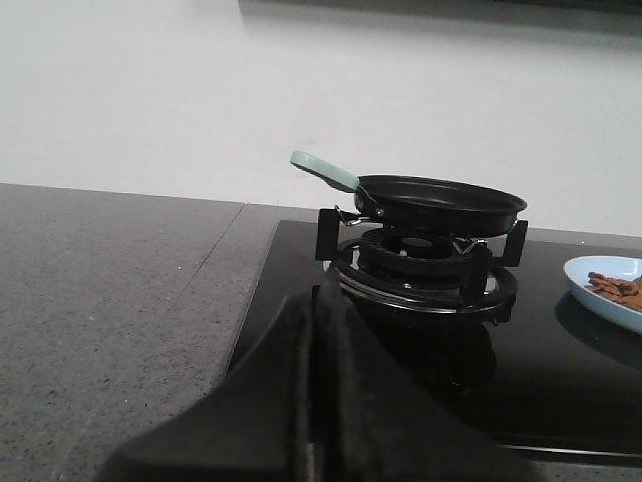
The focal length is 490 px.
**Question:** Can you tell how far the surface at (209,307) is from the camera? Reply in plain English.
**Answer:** 391 mm, roughly.

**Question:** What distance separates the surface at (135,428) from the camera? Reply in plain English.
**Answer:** Estimated at 252 mm.

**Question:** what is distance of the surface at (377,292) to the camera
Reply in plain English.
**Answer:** About 410 mm.

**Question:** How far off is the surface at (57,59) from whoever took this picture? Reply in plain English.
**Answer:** 692 mm, roughly.

